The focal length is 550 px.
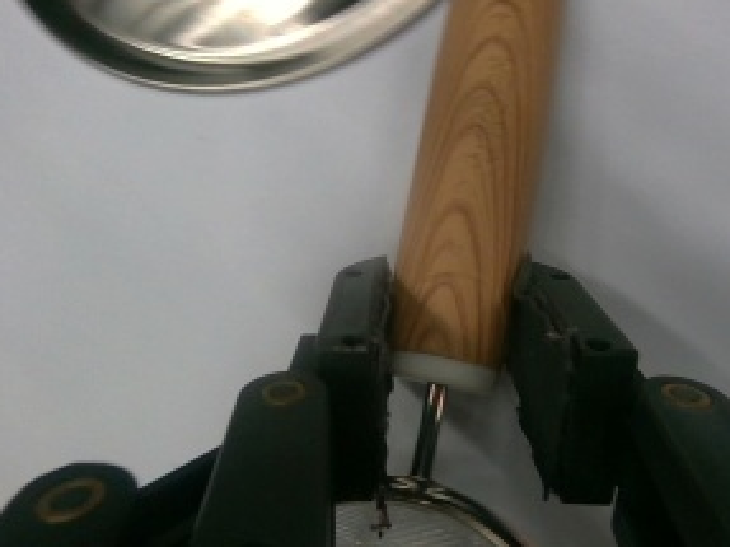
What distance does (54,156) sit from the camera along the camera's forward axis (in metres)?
0.144

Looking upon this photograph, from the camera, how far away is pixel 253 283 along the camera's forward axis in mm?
128

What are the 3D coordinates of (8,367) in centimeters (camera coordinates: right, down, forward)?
(-8.7, 2.3, 13.8)

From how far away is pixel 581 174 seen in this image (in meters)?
0.116

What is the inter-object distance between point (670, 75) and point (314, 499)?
11.3 cm

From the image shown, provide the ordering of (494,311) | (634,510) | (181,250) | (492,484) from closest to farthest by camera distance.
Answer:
(634,510) < (494,311) < (492,484) < (181,250)

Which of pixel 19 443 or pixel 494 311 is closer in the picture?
pixel 494 311

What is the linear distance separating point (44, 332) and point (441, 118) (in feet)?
0.355

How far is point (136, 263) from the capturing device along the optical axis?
0.442ft

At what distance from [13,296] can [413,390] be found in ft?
0.334

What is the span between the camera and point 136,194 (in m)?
0.137

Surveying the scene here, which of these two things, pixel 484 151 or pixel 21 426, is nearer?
pixel 484 151

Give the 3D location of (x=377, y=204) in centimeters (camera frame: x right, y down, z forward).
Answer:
(0.3, -1.5, 12.4)

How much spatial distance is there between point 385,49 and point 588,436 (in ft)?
0.315

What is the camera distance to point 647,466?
0.065 metres

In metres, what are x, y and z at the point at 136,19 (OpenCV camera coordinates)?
(-0.057, -0.063, 0.141)

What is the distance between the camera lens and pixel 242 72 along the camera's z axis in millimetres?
134

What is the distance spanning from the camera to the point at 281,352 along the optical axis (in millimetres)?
124

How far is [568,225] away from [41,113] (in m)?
0.133

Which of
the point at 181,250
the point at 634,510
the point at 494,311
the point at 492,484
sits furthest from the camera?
the point at 181,250

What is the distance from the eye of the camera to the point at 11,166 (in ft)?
0.479

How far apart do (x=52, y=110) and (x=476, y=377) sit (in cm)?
12.7

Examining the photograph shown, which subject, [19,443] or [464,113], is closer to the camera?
[464,113]
